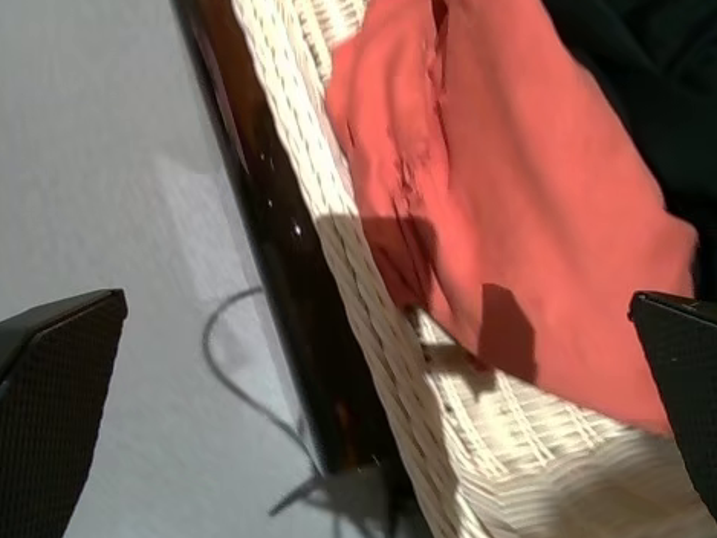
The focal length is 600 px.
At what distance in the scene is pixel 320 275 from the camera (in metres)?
0.285

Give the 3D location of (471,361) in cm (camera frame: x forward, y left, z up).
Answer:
(28.2, -5.2, -4.2)

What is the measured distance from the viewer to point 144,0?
0.675m

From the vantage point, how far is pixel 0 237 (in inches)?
25.76

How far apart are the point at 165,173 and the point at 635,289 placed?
566 millimetres

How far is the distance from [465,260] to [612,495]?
0.119m

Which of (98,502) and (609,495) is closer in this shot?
(609,495)

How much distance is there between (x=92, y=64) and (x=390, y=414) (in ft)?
2.035

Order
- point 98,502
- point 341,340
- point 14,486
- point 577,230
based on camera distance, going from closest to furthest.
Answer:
1. point 14,486
2. point 577,230
3. point 341,340
4. point 98,502

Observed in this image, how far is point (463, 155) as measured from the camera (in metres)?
0.229

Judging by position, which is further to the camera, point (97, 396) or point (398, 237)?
point (398, 237)

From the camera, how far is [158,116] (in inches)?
26.24

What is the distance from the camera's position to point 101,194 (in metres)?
0.659

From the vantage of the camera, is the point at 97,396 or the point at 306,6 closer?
the point at 97,396

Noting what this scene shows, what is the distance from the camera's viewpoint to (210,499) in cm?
63.0

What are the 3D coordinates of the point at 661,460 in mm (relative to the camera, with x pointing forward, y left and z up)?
(268, -130, -83)

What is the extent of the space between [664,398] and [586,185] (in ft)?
0.386

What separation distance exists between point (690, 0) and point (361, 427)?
0.252 meters

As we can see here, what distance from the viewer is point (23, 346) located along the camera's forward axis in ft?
0.255

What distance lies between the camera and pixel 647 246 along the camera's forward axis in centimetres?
20.3

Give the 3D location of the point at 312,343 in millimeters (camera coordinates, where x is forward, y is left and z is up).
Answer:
(288, 22, -35)

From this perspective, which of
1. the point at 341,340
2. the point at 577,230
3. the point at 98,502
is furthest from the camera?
the point at 98,502

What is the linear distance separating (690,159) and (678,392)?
17.2 centimetres
